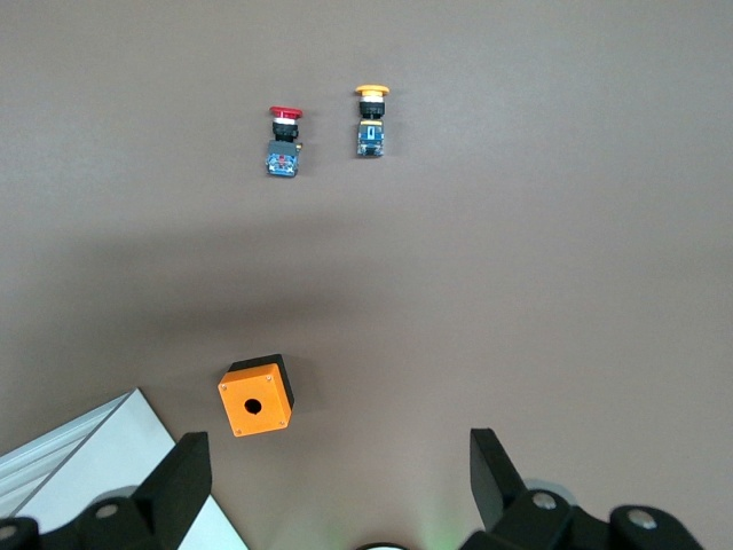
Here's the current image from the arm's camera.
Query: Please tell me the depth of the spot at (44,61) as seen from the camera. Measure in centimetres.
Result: ~51.7 centimetres
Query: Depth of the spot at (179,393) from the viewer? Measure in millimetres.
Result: ~625 millimetres
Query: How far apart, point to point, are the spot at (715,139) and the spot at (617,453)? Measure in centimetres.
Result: ~44.9 centimetres
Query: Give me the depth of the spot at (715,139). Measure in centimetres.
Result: ~54.0 centimetres
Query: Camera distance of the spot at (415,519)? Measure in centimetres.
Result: ~68.2 centimetres
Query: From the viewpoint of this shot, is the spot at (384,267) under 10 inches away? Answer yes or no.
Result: No
